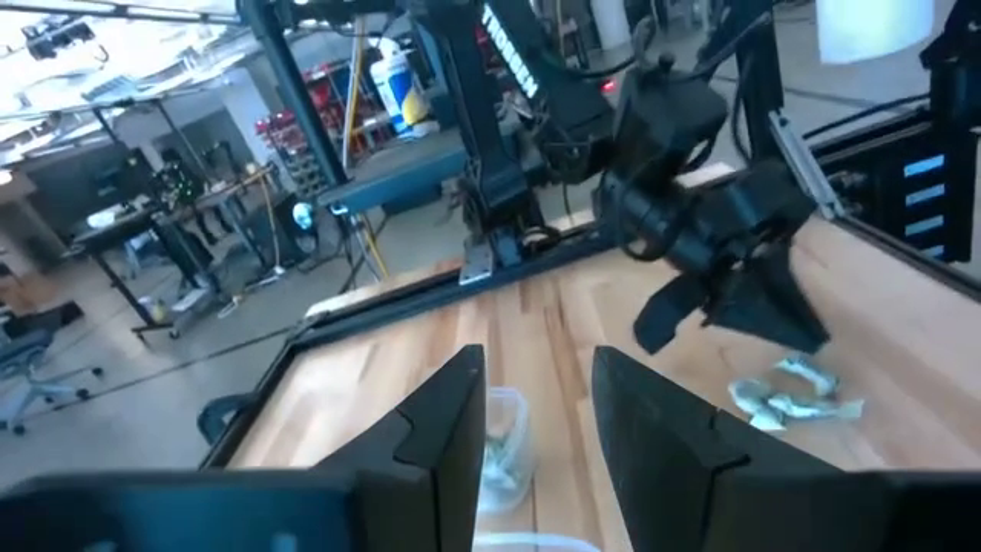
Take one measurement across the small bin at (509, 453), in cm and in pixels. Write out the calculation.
Real size ≈ 9.0 cm
Edges: (503, 512), (514, 389)
Size in pixels = √((514 - 503)² + (512 - 389)²) = 123 px
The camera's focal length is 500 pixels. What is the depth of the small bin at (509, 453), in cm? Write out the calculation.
Distance from the camera = focal length × real size / size in pixels = 500 × 9.0 / 123 = 36.6 cm
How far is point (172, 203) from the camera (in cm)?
380.1
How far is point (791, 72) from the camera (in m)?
3.433
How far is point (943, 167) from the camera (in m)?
0.624
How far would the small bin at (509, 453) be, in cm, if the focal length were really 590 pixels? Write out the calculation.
Distance from the camera = focal length × real size / size in pixels = 590 × 9.0 / 123 = 43.2 cm
